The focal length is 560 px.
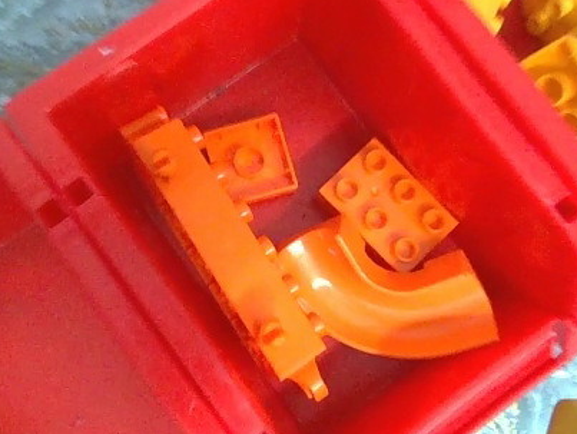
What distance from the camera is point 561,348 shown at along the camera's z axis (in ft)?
0.675

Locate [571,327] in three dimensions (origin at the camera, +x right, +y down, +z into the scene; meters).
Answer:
(0.098, 0.038, 0.197)

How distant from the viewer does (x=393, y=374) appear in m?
0.233

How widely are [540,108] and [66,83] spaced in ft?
0.458

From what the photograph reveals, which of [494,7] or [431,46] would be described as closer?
[431,46]

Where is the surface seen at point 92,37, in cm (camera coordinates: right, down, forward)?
(-8.7, -7.9, 24.4)

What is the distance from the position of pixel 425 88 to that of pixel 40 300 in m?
0.171

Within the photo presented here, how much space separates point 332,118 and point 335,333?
9.1 cm

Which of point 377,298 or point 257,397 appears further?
point 377,298

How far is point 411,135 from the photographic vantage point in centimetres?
21.1

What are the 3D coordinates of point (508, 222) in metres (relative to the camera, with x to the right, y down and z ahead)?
(0.074, 0.002, 0.191)

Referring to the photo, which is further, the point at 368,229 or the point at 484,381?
the point at 368,229

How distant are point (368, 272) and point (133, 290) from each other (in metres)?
0.093

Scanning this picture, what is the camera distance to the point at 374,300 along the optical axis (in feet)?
0.698

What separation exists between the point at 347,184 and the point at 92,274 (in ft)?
0.347

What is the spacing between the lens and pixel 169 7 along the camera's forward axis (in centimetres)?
16.7

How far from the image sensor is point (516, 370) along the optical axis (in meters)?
0.201

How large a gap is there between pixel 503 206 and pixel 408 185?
43 millimetres

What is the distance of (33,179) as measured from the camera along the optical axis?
15.8 centimetres

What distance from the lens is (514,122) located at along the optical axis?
172 mm

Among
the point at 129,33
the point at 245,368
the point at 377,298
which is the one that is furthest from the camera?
the point at 377,298

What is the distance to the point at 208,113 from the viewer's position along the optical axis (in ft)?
0.785

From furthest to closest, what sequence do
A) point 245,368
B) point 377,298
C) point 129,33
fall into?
point 377,298 > point 245,368 > point 129,33
